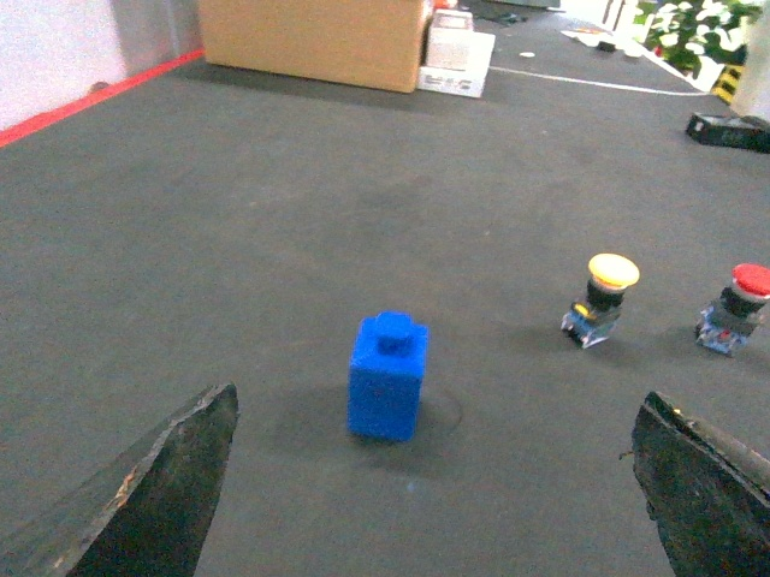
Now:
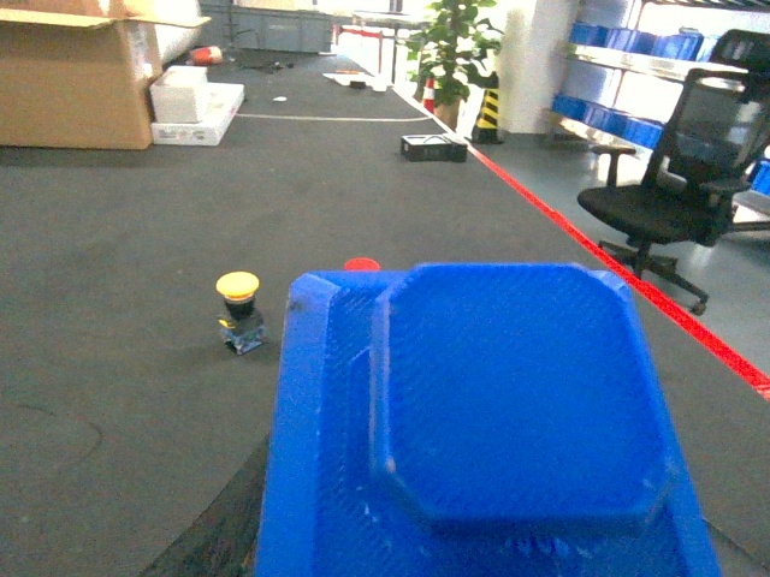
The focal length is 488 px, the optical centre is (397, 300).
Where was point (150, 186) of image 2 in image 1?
[428, 133]
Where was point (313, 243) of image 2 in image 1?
[617, 225]
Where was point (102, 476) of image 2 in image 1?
[476, 459]
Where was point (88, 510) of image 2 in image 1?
[472, 496]
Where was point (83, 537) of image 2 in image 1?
[475, 529]
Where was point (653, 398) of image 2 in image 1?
out of view
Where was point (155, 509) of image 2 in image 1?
[544, 518]
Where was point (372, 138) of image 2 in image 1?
[643, 110]
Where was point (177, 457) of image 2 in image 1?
[549, 458]
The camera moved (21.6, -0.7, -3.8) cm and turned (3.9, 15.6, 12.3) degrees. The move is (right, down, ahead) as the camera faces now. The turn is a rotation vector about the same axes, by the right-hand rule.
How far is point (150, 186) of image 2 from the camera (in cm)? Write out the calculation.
In image 1: (428, 133)
Lens distortion: small
Without the rotation = (428, 133) rotated by (-3.9, -15.6, -12.3) degrees = (262, 177)
Shift in x = 262 - 150 = 112 px
Pixels from centre = 262 - 397 = -135 px
Depth = (focal length * move right - pixels from centre * move ahead) / shift = (488 * 21.6 - (-135) * (-3.8)) / 112 = (10540.8 - 513) / 112 = 10027.8 / 112 = 89.5 cm
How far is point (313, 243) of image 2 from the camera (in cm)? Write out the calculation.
In image 1: (617, 225)
Lens distortion: small
Without the rotation = (617, 225) rotated by (-3.9, -15.6, -12.3) degrees = (456, 235)
Shift in x = 456 - 313 = 143 px
Pixels from centre = 456 - 397 = 59 px
Depth = (focal length * move right - pixels from centre * move ahead) / shift = (488 * 21.6 - 59 * (-3.8)) / 143 = (10540.8 - (-224.2)) / 143 = 10765 / 143 = 75.3 cm
